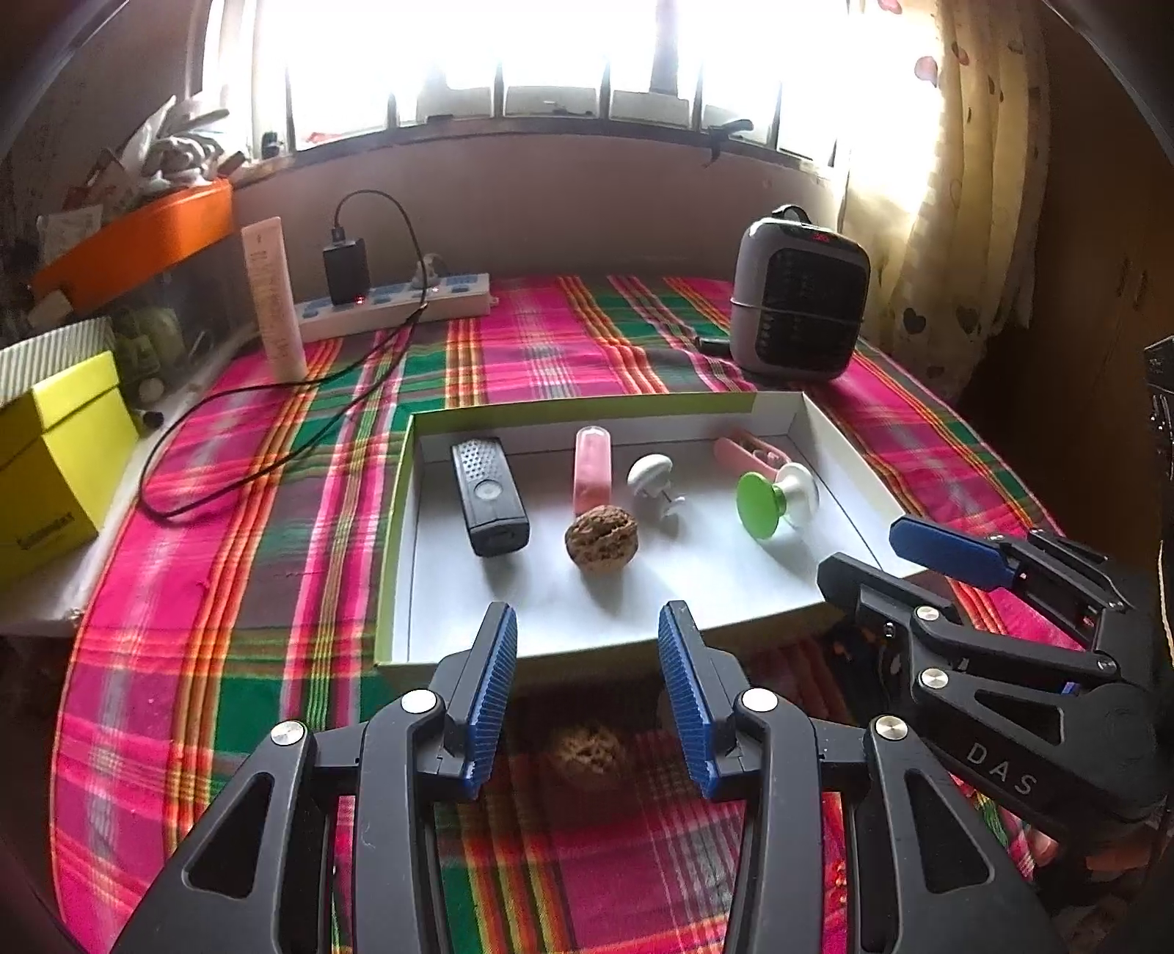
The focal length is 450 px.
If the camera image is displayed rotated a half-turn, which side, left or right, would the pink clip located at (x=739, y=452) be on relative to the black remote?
left
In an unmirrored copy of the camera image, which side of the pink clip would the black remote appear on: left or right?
left
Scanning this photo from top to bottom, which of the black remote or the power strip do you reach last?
the black remote
